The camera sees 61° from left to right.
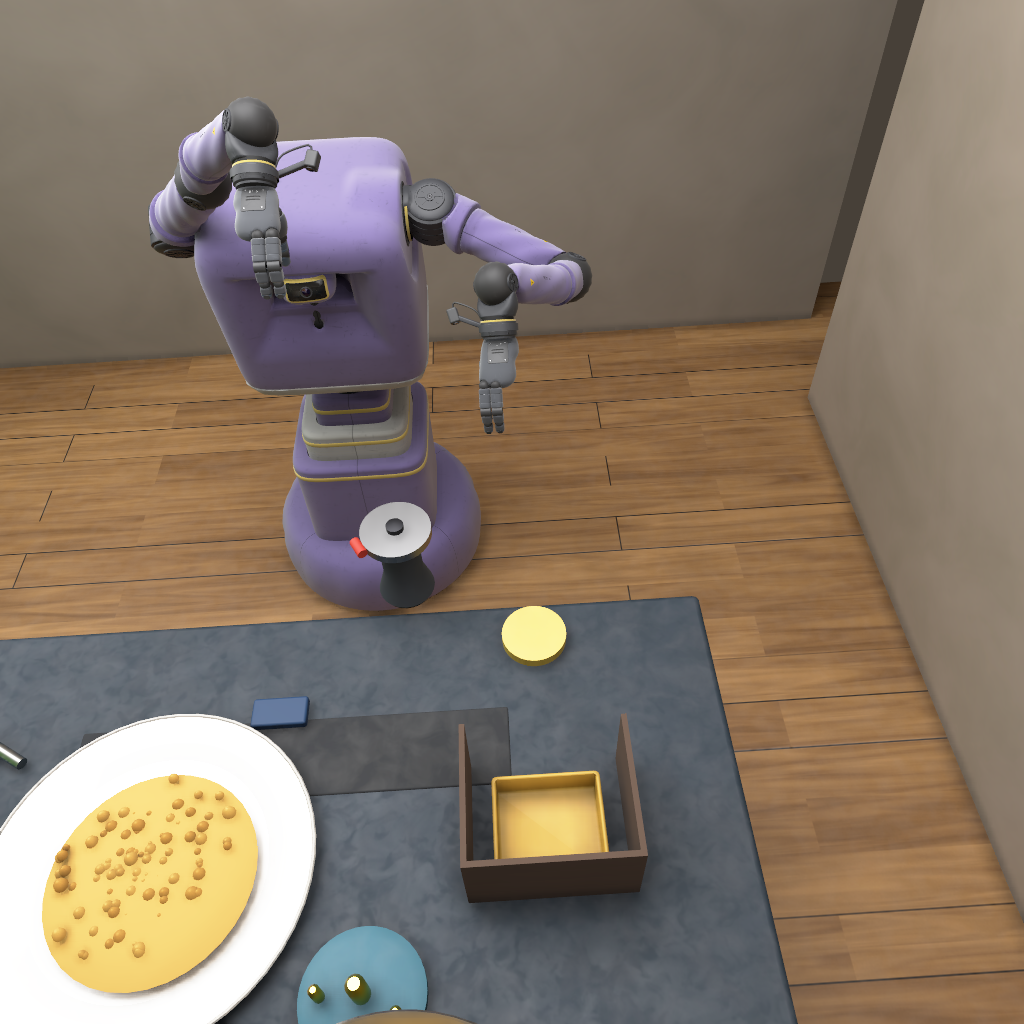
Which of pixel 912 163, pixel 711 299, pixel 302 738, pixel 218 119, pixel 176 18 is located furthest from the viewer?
pixel 711 299

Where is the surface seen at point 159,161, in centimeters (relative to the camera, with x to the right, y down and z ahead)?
(-108.6, -107.9, 266.2)

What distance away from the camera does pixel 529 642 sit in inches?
57.66

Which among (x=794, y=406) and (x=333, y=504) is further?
(x=794, y=406)

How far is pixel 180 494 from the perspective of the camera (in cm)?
277.1

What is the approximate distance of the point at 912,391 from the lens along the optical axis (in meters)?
2.206

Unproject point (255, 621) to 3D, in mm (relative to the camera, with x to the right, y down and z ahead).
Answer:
(-724, 309, 2440)

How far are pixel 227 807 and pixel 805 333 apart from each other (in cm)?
266.6

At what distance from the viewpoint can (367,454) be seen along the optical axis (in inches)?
85.44

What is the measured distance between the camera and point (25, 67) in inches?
96.00

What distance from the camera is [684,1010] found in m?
1.115

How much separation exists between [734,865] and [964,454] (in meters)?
1.214

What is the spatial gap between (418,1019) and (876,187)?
2262 mm

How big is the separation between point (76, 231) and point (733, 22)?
7.007 ft

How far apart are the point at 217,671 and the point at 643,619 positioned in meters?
0.736

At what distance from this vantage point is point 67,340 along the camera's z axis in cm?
314.7

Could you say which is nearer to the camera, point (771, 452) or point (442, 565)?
point (442, 565)

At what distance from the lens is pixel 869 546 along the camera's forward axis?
252.9 cm

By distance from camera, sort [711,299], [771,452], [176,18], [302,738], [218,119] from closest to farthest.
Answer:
[218,119]
[302,738]
[176,18]
[771,452]
[711,299]

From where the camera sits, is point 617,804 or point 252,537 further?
point 252,537

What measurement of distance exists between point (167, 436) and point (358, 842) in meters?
2.067

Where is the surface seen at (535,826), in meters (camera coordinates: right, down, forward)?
(0.035, 0.462, 1.270)

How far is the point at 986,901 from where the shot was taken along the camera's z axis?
1.888m
